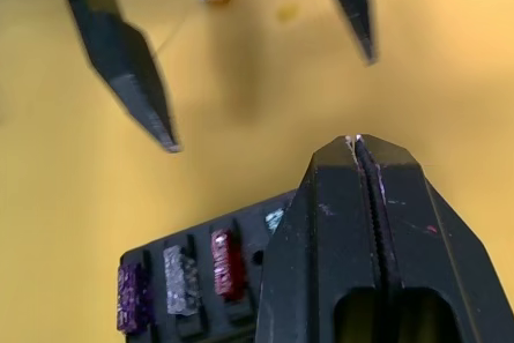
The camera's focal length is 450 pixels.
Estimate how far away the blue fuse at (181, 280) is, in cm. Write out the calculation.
Physical size ≈ 2.0 cm
Edges: (180, 247), (184, 316)
Size in pixels = sqrt((184 - 180)^2 + (316 - 247)^2) = 69 px
Depth = focal length * physical size / size in pixels = 450 * 2.0 / 69 = 13.0 cm
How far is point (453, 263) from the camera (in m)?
0.06
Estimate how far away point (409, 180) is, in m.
0.07
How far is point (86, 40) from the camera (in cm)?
15.1
